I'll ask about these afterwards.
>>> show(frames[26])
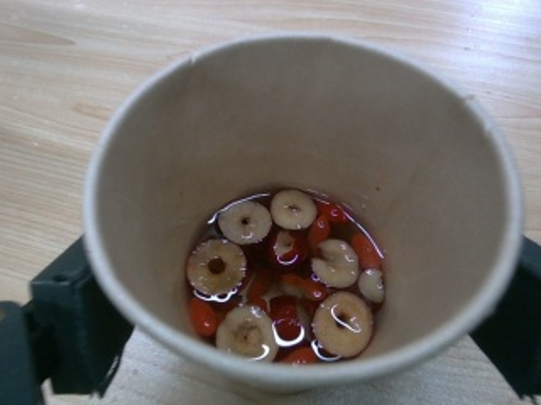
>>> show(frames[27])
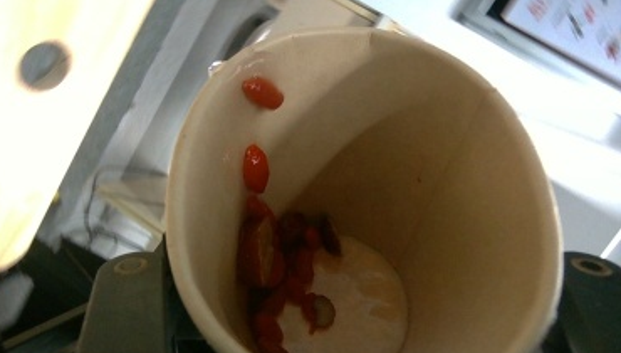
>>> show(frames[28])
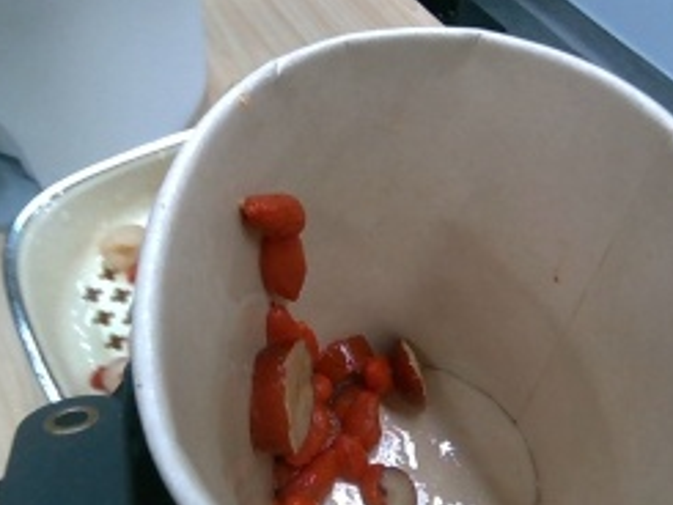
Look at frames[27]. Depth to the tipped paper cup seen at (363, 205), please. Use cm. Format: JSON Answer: {"value_cm": 15.1}
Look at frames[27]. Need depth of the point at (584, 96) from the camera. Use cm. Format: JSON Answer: {"value_cm": 130.2}
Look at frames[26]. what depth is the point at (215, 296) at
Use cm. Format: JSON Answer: {"value_cm": 10.1}
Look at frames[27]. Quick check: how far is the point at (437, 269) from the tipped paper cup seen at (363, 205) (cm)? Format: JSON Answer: {"value_cm": 4.3}
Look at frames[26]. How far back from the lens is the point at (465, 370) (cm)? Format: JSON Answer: {"value_cm": 12.1}
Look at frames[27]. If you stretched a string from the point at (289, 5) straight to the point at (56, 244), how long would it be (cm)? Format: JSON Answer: {"value_cm": 123.8}
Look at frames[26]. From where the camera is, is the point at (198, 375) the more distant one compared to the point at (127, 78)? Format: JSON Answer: {"value": false}
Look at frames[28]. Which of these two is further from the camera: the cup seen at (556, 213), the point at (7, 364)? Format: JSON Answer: {"value": "point at (7, 364)"}
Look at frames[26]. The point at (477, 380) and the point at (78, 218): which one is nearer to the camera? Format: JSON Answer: {"value": "point at (477, 380)"}
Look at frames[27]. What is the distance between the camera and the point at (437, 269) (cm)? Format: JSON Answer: {"value_cm": 11.6}
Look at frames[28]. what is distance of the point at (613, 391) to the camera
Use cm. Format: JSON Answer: {"value_cm": 9.9}
